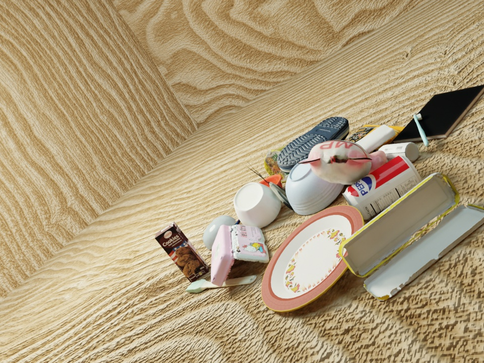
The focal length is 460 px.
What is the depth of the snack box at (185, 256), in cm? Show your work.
Opposite edges: (163, 228), (200, 276)
Actual size ≈ 14.3 cm
Size in the image = √((200 − 163)² + (276 − 228)²) = 61 px
Depth = focal length × actual size / size in the image = 460 × 14.3 / 61 = 107.8 cm
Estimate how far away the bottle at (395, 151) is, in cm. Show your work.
Opposite edges: (378, 149), (418, 149)
Actual size ≈ 8.7 cm
Size in the image = 418 − 378 = 40 px
Depth = focal length × actual size / size in the image = 460 × 8.7 / 40 = 100.0 cm
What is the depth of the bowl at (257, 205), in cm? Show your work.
Opposite edges: (233, 205), (281, 205)
Actual size ≈ 11.7 cm
Size in the image = 281 − 233 = 48 px
Depth = focal length × actual size / size in the image = 460 × 11.7 / 48 = 112.1 cm
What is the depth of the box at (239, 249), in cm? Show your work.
Opposite edges: (222, 225), (222, 286)
Actual size ≈ 13.5 cm
Size in the image = 286 − 225 = 61 px
Depth = focal length × actual size / size in the image = 460 × 13.5 / 61 = 101.8 cm
